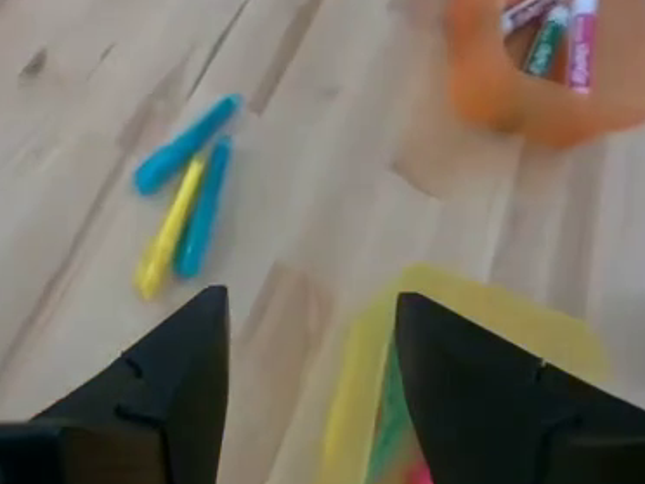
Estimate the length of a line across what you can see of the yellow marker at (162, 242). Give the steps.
Actual size ≈ 8.3 cm
Endpoints: (142, 294), (197, 157)
Apparent size = sqrt((197 - 142)^2 + (294 - 157)^2) = 148 px
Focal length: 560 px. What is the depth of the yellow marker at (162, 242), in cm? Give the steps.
Depth = focal length * actual size / apparent size = 560 * 8.3 / 148 = 31.4 cm
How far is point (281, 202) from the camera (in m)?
0.33
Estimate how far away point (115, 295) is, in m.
0.29
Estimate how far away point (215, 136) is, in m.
0.33
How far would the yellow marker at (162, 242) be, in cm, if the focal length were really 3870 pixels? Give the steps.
Depth = focal length * actual size / apparent size = 3870 * 8.3 / 148 = 217.0 cm
